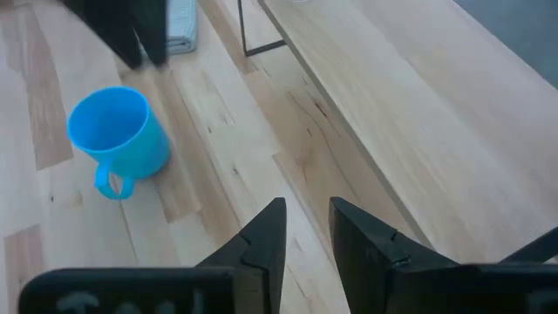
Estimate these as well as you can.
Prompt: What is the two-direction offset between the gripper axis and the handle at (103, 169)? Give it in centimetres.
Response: Left 19.2 centimetres and down 5.7 centimetres.

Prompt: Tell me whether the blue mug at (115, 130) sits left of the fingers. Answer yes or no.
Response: Yes.

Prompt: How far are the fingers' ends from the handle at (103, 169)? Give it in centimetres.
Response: Roughly 26.4 centimetres.

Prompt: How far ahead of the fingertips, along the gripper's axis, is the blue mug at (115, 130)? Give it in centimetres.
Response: Roughly 25.5 centimetres.

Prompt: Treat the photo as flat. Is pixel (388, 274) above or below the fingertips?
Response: Below.

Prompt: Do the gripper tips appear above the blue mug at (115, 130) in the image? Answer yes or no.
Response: No.

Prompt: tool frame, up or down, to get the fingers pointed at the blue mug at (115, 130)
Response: Down.

